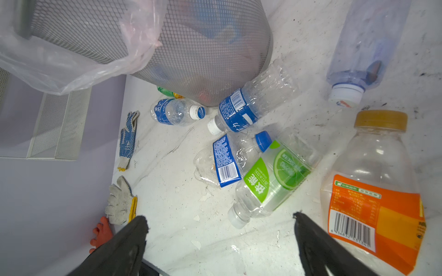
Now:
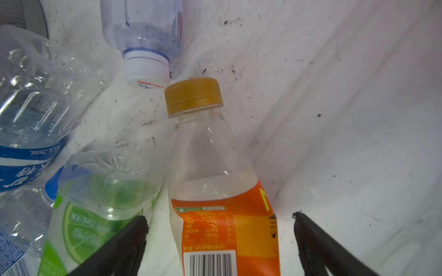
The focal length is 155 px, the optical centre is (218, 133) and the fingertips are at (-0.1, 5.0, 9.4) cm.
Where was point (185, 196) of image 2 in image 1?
[348, 176]
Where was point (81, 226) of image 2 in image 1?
[286, 161]
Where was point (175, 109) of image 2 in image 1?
[363, 123]
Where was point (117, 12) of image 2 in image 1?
[352, 64]
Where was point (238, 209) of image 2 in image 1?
[391, 203]
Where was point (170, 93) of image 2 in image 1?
[365, 113]
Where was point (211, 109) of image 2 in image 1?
[393, 131]
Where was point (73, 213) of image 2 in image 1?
[284, 154]
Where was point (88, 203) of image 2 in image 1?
[294, 153]
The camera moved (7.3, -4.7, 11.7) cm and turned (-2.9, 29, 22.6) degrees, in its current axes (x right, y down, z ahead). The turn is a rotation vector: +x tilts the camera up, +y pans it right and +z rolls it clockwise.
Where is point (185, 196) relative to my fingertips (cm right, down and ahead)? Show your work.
Same point in image 1: (348, 176)
Lens distortion: small
Corrected for the turn = (348, 176) rotated by (2.9, -29, -22.6) degrees = (252, 131)
Parallax in x = 252 − 185 = 67 px
Pixels from centre = 252 − 218 = 34 px
Depth = (focal length × move right − pixels from centre × move ahead) / parallax = (155 × 7.3 − 34 × 11.7) / 67 = (1131.5 − 397.8) / 67 = 733.7 / 67 = 11.0 cm
Right of the camera ≈ -2.3 cm
Down from the camera ≈ 4.2 cm
From the fingertips = (right, down, depth) − fingertips = (-2.3, 4.2, 11.0) − (-0.1, 5.0, 9.4) = (-2.2, -0.8, 1.6) cm
If I closed now, would that point be between the fingertips? no
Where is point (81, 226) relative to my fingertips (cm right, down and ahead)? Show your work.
Same point in image 1: (286, 161)
Lens distortion: small
Corrected for the turn = (286, 161) rotated by (2.9, -29, -22.6) degrees = (209, 140)
Parallax in x = 209 − 81 = 128 px
Pixels from centre = 209 − 218 = -9 px
Depth = (focal length × move right − pixels from centre × move ahead) / parallax = (155 × 7.3 − (-9) × 11.7) / 128 = (1131.5 − (-105.3)) / 128 = 1236.8 / 128 = 9.7 cm
Right of the camera ≈ -8.6 cm
Down from the camera ≈ 5.4 cm
From the fingertips = (right, down, depth) − fingertips = (-8.6, 5.4, 9.7) − (-0.1, 5.0, 9.4) = (-8.5, 0.4, 0.3) cm
If I closed now, would that point be between the fingertips? no
